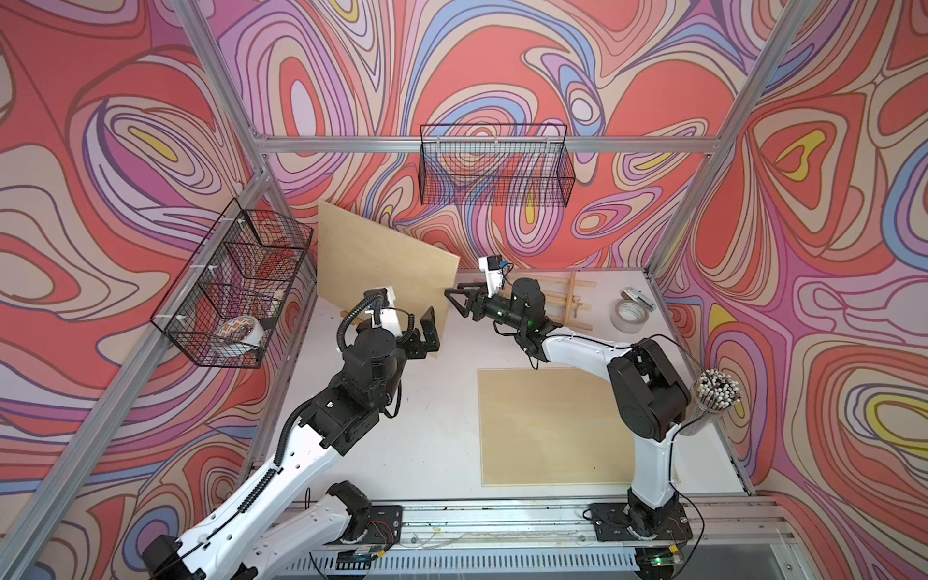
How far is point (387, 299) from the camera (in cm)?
58.0
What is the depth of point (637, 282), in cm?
120.2
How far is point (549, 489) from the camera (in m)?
0.80
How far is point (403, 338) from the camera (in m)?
0.57
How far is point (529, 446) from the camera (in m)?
0.85
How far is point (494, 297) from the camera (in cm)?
79.5
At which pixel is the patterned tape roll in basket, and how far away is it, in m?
(249, 330), 0.726 m
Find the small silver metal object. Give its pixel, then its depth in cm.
(631, 294), 113.1 cm
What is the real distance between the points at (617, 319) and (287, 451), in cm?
91.6
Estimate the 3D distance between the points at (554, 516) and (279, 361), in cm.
85.3
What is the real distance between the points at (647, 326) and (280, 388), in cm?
107.7
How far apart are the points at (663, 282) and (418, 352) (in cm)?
97.5
